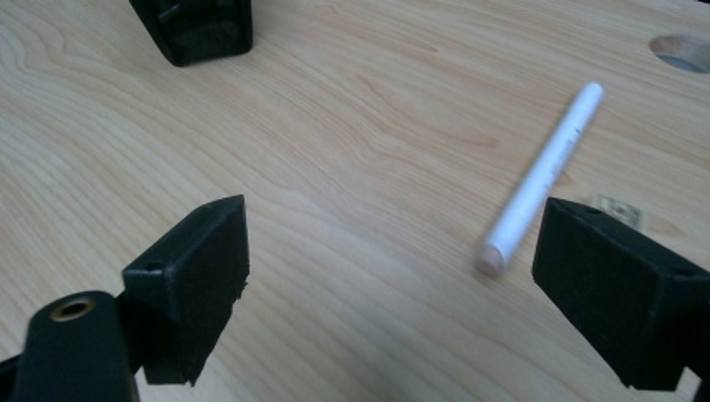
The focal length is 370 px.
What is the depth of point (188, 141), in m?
0.206
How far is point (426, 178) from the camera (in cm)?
18.7
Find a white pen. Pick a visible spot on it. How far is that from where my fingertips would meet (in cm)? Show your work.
Where the fingertips would meet: at (383, 221), depth ~ 11.2 cm
White pen: at (541, 176), depth ~ 17.3 cm
Ahead = object depth - fingertip depth = 17.3 - 11.2 = 6.1 cm
Right of the fingertips ~ 8.0 cm
Down from the fingertips ~ -1.8 cm
Straight-line distance = sqrt(ahead**2 + right**2 + down**2) = sqrt(6.1**2 + 8.0**2 + (-1.8)**2) = 10.2 cm
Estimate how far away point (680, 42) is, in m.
0.264
